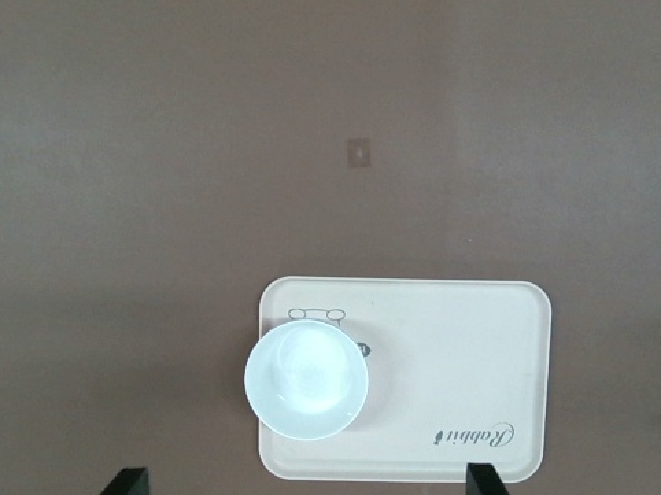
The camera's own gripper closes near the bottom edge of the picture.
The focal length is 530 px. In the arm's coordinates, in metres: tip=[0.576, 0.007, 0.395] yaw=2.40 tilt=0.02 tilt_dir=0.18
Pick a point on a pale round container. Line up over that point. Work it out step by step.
Pale round container: pixel (305, 368)
Spot straight below the gripper: (339, 294)
Offset right in the image ≈ -0.037 m
Offset up in the image ≈ -0.074 m
Image right, in the arm's axes = (cos(yaw), sin(yaw)) = (cos(2.40), sin(2.40)) = (-0.737, 0.675)
Image up, in the arm's axes = (-sin(yaw), cos(yaw)) = (-0.675, -0.737)
Move = offset right × image right + offset up × image up = -0.037 × (-0.737, 0.675) + (-0.074) × (-0.675, -0.737) = (0.077, 0.030) m
Goal = tip + move = (0.576, 0.007) + (0.077, 0.030) = (0.653, 0.037) m
Distance to move = √(0.077² + 0.030²) = 0.083 m
Already lined up (within 0.02 m)? 0.083 ≥ 0.02, so no
